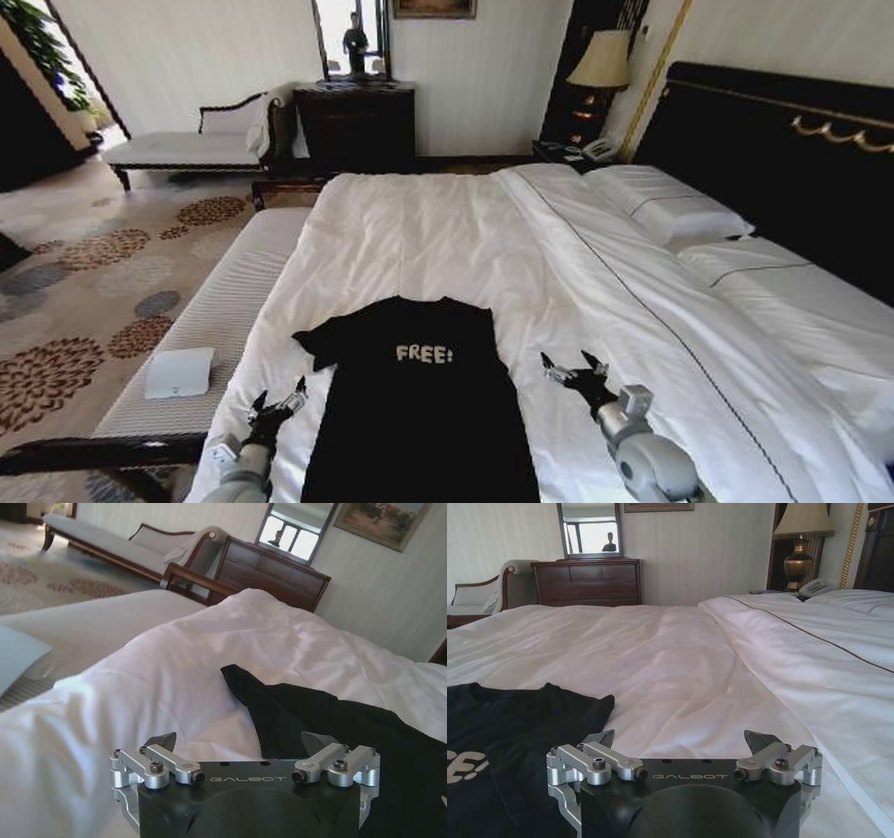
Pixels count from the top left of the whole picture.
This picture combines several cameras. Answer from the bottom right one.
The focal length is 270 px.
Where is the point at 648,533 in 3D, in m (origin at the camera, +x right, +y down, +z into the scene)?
(-0.224, -1.651, 3.214)

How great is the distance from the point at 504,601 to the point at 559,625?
7.084 ft

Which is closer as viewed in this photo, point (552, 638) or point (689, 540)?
point (552, 638)

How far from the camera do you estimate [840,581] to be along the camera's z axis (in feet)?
6.464

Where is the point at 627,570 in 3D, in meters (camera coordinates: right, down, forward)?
(-0.434, -1.102, 2.912)

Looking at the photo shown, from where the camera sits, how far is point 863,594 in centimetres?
139.9

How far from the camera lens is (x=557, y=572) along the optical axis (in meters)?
2.918

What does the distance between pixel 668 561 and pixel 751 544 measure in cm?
101.5

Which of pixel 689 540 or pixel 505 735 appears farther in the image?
pixel 689 540

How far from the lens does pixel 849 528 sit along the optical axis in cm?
185.0

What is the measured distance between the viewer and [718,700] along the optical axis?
0.505 metres

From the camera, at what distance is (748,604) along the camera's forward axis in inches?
41.90

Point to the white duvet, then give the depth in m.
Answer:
(691,657), 0.737 m

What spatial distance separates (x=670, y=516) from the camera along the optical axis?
10.314ft

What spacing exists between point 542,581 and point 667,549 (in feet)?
4.868

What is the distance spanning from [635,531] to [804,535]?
1925mm

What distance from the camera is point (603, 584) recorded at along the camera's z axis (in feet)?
9.719

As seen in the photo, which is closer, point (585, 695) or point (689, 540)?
point (585, 695)
